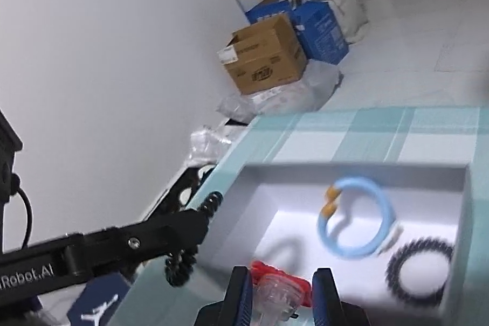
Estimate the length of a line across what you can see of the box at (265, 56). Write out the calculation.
Real size ≈ 28.9 cm
Edge pixels: (228, 73), (298, 41)
Size in pixels = √((298 - 228)² + (73 - 41)²) = 77 px
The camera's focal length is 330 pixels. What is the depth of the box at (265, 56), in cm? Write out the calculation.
Distance from the camera = focal length · real size / size in pixels = 330 · 28.9 / 77 = 123.9 cm
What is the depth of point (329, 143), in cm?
35.6
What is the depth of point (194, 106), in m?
1.220
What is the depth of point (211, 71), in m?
1.247
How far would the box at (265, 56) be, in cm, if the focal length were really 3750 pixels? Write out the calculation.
Distance from the camera = focal length · real size / size in pixels = 3750 · 28.9 / 77 = 1407.5 cm
